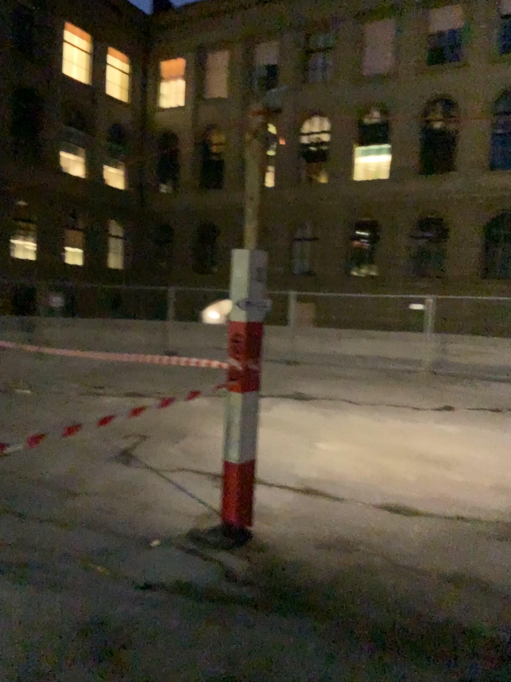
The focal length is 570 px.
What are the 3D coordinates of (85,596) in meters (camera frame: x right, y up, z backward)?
(-0.92, -1.42, -3.09)

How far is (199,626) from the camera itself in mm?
2861

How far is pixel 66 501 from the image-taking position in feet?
15.0

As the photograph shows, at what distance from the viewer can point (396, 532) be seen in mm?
4172

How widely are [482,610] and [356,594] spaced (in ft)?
2.24

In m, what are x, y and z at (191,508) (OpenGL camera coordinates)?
(-0.50, -1.38, -4.51)

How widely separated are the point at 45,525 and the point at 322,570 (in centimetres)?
199

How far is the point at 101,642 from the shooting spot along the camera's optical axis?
269 cm

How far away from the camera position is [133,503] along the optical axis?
14.9 feet

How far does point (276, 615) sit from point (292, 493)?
6.03 feet

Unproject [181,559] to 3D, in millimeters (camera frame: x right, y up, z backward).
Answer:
(-457, -1405, -3551)

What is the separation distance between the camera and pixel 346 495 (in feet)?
15.7

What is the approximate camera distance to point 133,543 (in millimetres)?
3766

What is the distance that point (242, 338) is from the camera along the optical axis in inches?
158

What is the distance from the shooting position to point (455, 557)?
382 centimetres
